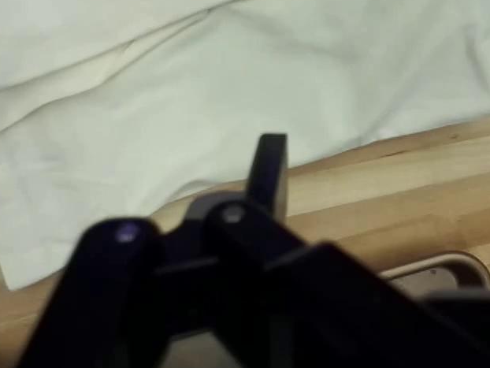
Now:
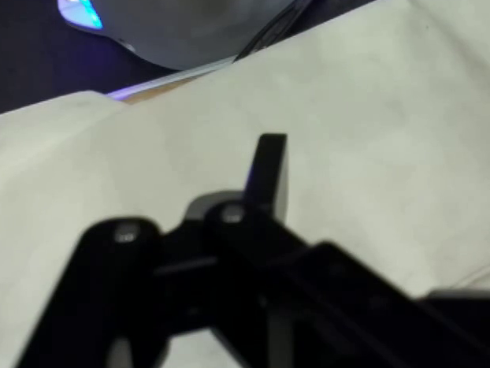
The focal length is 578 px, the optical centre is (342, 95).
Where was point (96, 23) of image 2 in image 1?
out of view
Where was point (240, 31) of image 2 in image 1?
out of view
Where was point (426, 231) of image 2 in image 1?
out of view
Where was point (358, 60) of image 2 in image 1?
out of view
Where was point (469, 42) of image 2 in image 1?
out of view
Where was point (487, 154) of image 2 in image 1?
out of view
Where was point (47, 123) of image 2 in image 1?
out of view
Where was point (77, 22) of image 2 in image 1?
out of view
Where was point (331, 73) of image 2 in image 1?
out of view
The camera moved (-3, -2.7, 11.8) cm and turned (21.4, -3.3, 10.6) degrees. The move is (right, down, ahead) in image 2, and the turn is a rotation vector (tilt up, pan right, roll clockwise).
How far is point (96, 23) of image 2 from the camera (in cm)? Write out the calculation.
In image 1: out of view, so can't triangulate
Depth ≈ 36.6 cm
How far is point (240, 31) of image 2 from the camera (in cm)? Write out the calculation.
In image 1: out of view, so can't triangulate
Depth ≈ 35.0 cm
